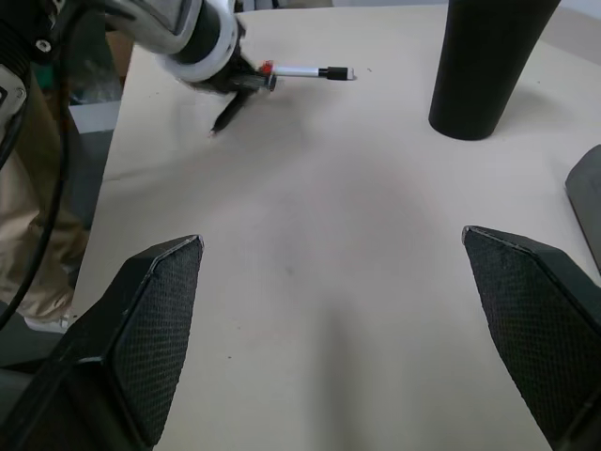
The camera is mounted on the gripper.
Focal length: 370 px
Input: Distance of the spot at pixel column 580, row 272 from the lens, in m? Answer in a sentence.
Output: Relative to the camera, the spot at pixel column 580, row 272 sits at a depth of 0.067 m.
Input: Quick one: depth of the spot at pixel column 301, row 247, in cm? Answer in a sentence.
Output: The z-distance from the camera to the spot at pixel column 301, row 247 is 22.7 cm.
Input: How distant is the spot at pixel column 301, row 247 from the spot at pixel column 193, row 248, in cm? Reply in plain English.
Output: Straight-line distance, the spot at pixel column 193, row 248 to the spot at pixel column 301, row 247: 13.4 cm.
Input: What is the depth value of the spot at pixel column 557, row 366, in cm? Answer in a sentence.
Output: In this image, the depth of the spot at pixel column 557, row 366 is roughly 6.5 cm.
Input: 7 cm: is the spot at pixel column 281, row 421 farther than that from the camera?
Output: yep
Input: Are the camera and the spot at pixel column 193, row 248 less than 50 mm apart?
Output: nope
